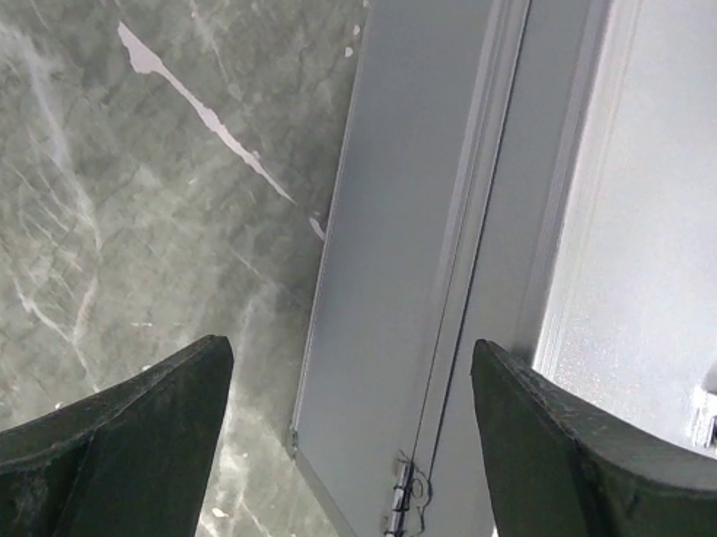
The z-distance from the camera to point [111, 512] is 0.09 m.
The range from the camera to point [486, 303] is 0.16 m.
Depth comparison of point [478, 221] and point [72, 307]: the farther is point [72, 307].
The z-distance from the camera to point [634, 351] is 0.15 m.
The depth at point [598, 66] is 0.13 m.
The straight-line distance between point [111, 512] and point [478, 221] is 0.12 m.
Measured from the camera, point [582, 294] is 0.14 m away.
